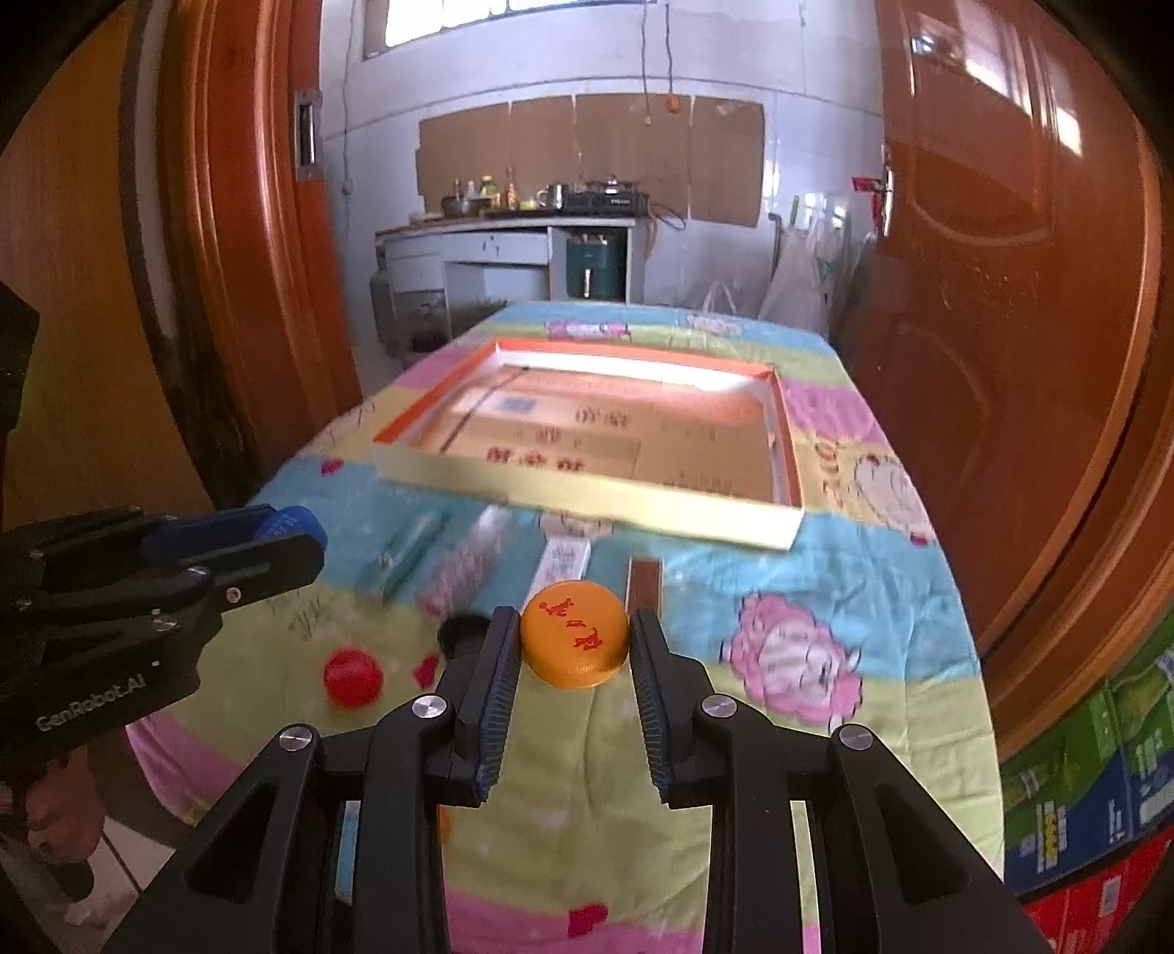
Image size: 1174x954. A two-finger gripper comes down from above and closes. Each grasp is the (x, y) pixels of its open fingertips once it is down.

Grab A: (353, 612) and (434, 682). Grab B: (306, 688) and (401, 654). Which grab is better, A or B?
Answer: B

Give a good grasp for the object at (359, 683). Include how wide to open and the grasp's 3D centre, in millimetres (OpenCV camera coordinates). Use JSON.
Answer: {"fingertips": [[316, 709], [392, 651]], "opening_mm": 51, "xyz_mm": [-110, 87, 191]}

